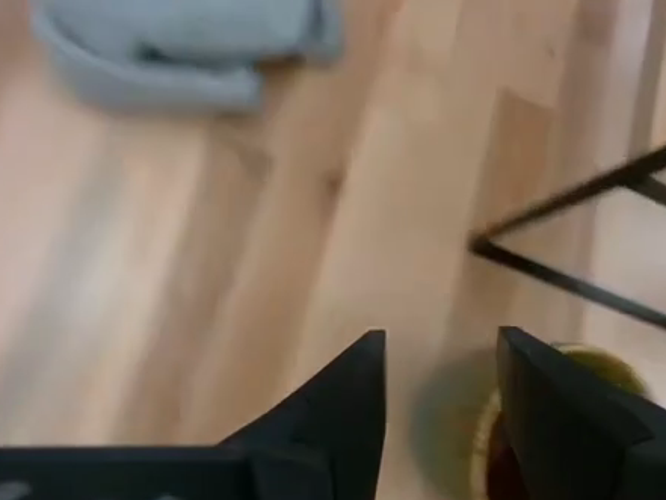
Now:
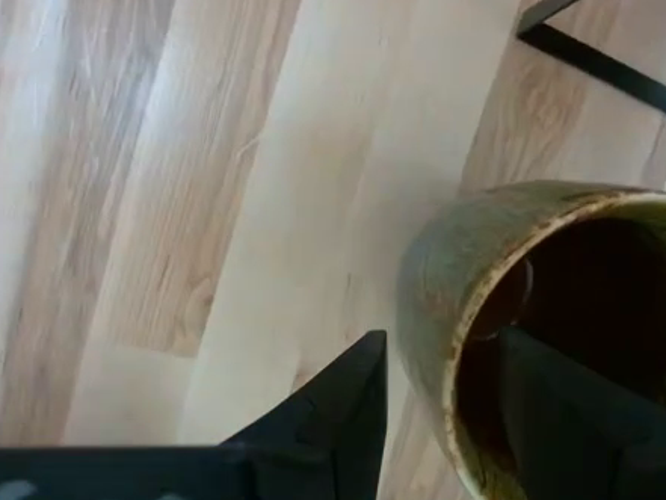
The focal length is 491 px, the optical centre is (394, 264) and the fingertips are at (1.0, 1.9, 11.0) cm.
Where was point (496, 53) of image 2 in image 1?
[457, 262]
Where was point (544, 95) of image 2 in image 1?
[491, 286]
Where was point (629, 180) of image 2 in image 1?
[557, 340]
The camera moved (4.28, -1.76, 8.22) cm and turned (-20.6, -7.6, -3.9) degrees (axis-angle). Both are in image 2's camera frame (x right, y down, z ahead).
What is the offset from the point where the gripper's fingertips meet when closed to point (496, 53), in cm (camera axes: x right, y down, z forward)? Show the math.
Match in image 1: (457, 262)
Lens distortion: small
Without the rotation = (457, 262) rotated by (20.6, 7.6, 3.9) degrees = (539, 82)
Parallax in x = 539 - 496 = 43 px
Pixels from centre = 539 - 394 = 145 px
Depth = (focal length × move right - pixels from centre × move ahead) / parallax = (491 × 4.28 - 145 × 8.22) / 43 = (2101.48 - 1191.9) / 43 = 909.58 / 43 = 21.2 cm
Right of the camera = (x - centre x) × depth / focal length = (496 - 394) × 21.2 / 491 = 4.4 cm
Down from the camera = (y - centre y) × depth / focal length = (53 - 264) × 21.2 / 491 = -9.1 cm
Offset = (right, down, depth) - fingertips = (4.4, -9.1, 21.2) - (1.0, 1.9, 11.0) = (3.4, -11.0, 10.2) cm
Would closing now pinch that exact spot? no
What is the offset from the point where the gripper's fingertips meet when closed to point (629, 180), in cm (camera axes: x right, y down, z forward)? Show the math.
Match in image 1: (557, 340)
Lens distortion: small
Without the rotation = (557, 340) rotated by (20.6, 7.6, 3.9) degrees = (635, 175)
Parallax in x = 635 - 629 = 6 px, too small to triangulate
Estimated depth ≈ 24.9 cm
Right of the camera = (x - centre x) × depth / focal length = (629 - 394) × 24.9 / 491 = 11.9 cm
Down from the camera = (y - centre y) × depth / focal length = (180 - 264) × 24.9 / 491 = -4.3 cm
Offset = (right, down, depth) - fingertips = (11.9, -4.3, 24.9) - (1.0, 1.9, 11.0) = (10.9, -6.2, 13.9) cm
Would closing now pinch that exact spot? no
